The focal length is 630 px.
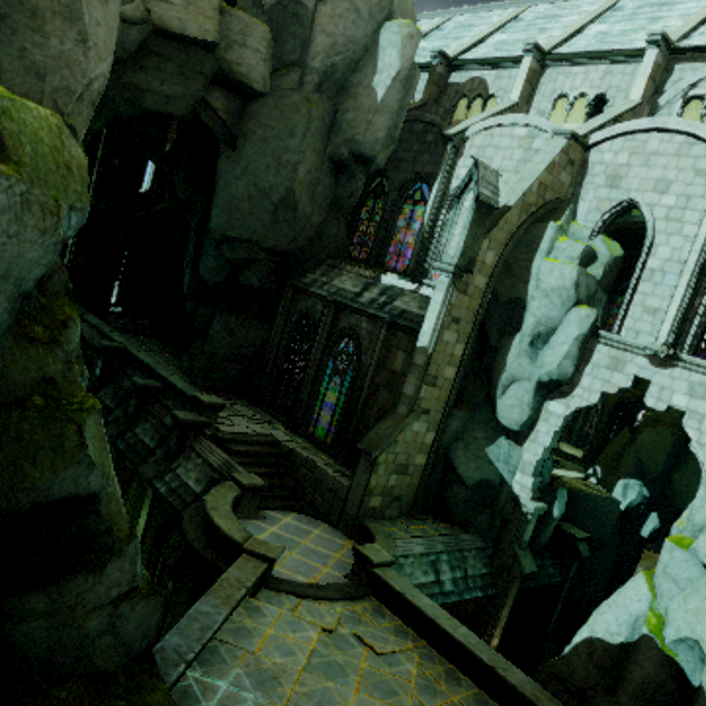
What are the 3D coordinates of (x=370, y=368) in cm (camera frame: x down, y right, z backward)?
(66, 72, -2330)

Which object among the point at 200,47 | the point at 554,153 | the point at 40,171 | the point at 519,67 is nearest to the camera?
the point at 40,171

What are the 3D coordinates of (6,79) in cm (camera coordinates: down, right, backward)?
(-470, -597, -1168)

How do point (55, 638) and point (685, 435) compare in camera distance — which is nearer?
point (55, 638)

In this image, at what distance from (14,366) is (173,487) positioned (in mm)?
13262

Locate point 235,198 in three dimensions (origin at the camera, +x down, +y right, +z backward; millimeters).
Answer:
(-6282, -4755, -26808)

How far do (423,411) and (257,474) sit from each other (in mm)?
6375

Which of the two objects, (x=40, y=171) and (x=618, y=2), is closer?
(x=40, y=171)

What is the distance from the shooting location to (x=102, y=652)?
9725 millimetres

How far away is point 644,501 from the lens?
31.8 meters

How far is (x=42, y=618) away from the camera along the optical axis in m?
9.06

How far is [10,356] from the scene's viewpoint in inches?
373

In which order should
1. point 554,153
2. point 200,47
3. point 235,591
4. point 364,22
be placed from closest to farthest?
point 235,591 → point 554,153 → point 200,47 → point 364,22

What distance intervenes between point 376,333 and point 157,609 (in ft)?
47.5

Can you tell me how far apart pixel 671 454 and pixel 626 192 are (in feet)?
51.9

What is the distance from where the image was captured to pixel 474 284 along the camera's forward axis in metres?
21.2

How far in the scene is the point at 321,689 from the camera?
12.5 m

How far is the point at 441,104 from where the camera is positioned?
33.6 meters

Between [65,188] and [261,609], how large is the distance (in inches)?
408

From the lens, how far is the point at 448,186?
27.6 metres

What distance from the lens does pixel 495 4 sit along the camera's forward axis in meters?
38.0

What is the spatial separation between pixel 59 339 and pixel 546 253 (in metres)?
16.6

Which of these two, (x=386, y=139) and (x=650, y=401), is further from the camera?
(x=386, y=139)
